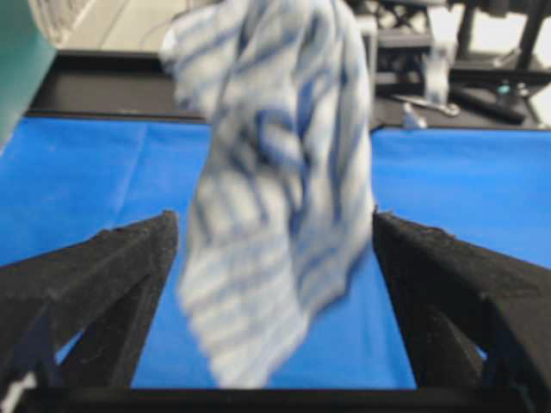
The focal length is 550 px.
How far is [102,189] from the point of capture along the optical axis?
0.626 m

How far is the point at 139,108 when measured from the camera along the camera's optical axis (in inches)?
30.26

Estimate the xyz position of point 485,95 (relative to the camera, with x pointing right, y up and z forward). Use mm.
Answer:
(321, 156, 795)

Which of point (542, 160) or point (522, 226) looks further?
point (542, 160)

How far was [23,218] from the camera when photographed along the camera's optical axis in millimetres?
591

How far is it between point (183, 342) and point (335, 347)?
0.429 feet

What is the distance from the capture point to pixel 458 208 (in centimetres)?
60.1

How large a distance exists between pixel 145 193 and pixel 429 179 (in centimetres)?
32.7

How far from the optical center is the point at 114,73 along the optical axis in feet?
2.783

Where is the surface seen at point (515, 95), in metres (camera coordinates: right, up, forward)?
(0.366, 0.158, 0.799)

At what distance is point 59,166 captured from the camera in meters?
0.659

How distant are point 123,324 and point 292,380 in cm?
33.8

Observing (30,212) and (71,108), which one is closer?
(30,212)

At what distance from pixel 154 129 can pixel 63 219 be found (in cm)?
18.5

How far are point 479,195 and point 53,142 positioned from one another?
52.2cm

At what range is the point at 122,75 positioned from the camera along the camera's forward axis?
0.843 m

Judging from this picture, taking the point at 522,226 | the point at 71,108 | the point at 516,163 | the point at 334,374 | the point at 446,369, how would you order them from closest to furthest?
1. the point at 446,369
2. the point at 334,374
3. the point at 522,226
4. the point at 516,163
5. the point at 71,108

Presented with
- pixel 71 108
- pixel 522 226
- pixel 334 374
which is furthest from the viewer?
pixel 71 108

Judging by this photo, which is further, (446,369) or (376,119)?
(376,119)

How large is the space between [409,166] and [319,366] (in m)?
0.299

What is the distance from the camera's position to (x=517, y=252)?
0.552m

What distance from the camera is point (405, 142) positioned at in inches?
27.22

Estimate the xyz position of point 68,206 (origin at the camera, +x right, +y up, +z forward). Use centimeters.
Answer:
(-21.8, -0.4, 60.6)
